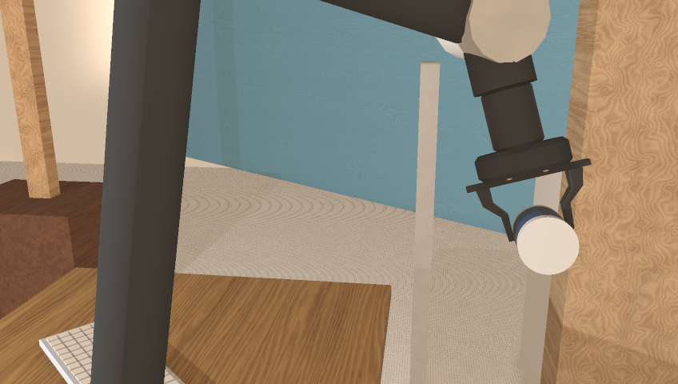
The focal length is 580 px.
How much more remote from the camera is the spot at pixel (611, 293) than the bottle at (544, 240)?
788 mm.

What distance separates the spot at pixel (656, 7) from the camera?
1129 mm.

Which one is less deep in the scene, the spot at pixel (521, 345) or the spot at pixel (404, 287)?
The spot at pixel (521, 345).

The spot at pixel (585, 1) is less than 2700 mm from camera, true?
Yes.

Relative to the camera, is the spot at pixel (180, 382) nearer than the spot at pixel (652, 58)?
Yes.

How much distance lies between the spot at pixel (611, 293) and the bottle at (544, 240), point to point?
916 mm.

